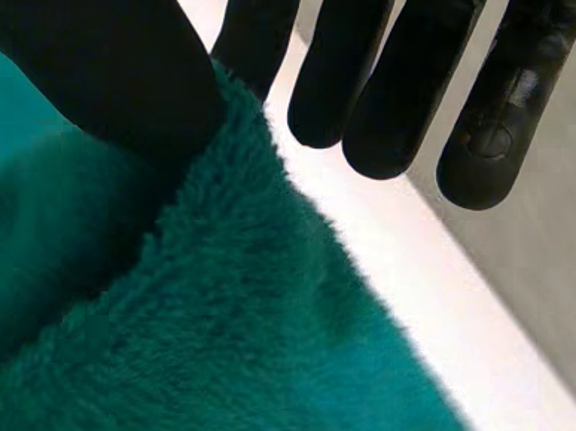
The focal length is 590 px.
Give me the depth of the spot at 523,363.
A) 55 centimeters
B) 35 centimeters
A
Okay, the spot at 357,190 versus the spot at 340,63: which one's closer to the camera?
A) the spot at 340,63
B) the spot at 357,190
A
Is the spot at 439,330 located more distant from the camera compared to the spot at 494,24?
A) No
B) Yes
A
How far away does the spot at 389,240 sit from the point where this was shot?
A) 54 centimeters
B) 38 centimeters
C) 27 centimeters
A
